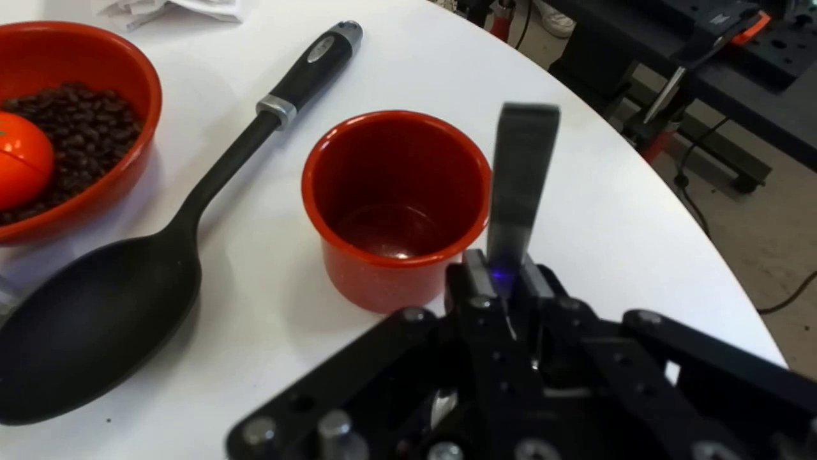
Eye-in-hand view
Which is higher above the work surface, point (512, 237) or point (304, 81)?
point (512, 237)

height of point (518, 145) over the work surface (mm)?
163

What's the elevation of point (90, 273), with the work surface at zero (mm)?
28

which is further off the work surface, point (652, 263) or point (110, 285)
point (110, 285)

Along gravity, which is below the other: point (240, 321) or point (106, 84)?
point (240, 321)

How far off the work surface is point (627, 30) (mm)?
33

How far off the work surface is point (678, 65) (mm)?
38

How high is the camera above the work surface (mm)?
264

